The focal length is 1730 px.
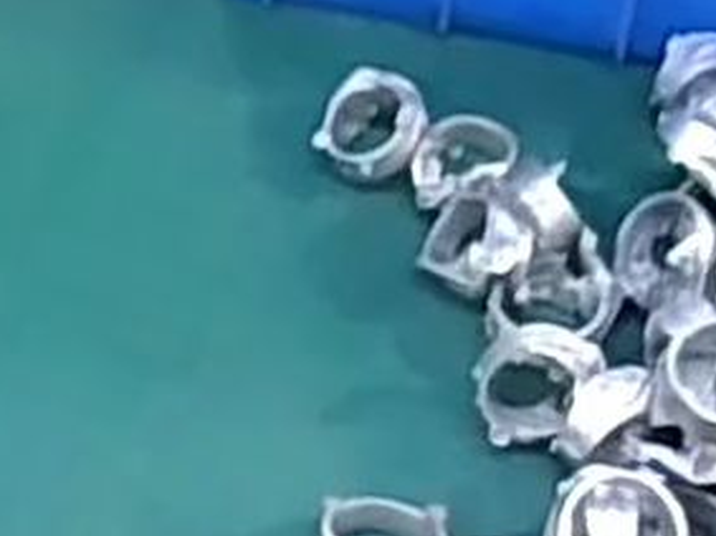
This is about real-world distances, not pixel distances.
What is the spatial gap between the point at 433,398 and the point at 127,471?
0.068 metres

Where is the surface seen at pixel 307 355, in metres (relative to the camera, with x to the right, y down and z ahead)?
(-0.011, 0.020, 0.389)

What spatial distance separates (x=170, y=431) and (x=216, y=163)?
0.079 meters

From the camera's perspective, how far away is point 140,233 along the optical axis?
41.1 cm

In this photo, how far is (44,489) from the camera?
0.365 meters

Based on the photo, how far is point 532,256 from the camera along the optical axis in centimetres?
39.1

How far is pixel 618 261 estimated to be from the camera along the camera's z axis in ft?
1.305

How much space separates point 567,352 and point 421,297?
0.153 feet

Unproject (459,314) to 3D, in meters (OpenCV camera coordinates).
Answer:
(0.023, 0.011, 0.394)

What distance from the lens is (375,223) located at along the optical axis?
411 millimetres

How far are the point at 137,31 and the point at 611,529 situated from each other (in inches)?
7.69

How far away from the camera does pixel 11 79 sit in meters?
0.444

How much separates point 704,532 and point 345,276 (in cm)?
10.2

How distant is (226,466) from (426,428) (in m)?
0.044

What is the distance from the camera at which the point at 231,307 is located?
0.398m

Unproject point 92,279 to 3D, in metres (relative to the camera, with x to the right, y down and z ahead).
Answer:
(-0.062, 0.003, 0.402)

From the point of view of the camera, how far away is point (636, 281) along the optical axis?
0.394 metres

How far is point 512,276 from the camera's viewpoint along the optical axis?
1.272ft
